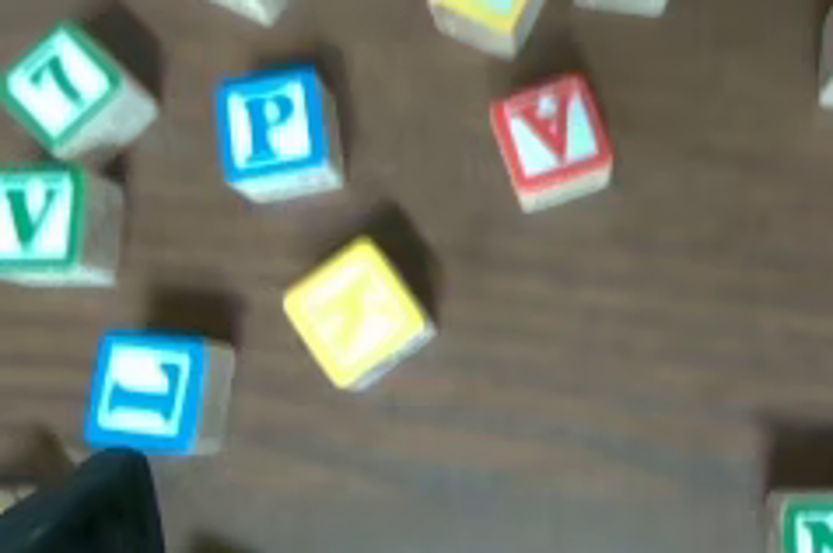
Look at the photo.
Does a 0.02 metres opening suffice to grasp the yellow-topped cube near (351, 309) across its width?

no

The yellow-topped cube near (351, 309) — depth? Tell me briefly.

The range from the camera to the yellow-topped cube near (351, 309) is 32.0 centimetres.

